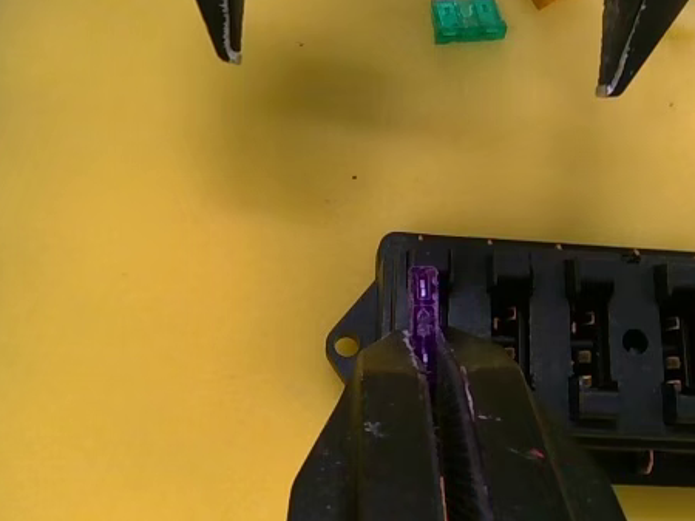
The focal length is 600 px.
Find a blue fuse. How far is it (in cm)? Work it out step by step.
Pixel: (459, 19)
Opposite edges: (433, 12), (496, 7)
Span in the image = √((496 − 433)² + (12 − 7)²) = 63 px
Actual span ≈ 1.7 cm
Depth = focal length × actual span / span in the image = 600 × 1.7 / 63 = 16.2 cm
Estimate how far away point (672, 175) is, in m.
0.145
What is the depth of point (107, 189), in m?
0.136
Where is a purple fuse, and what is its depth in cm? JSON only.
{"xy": [425, 314], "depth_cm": 10.7}
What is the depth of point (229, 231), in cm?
13.5
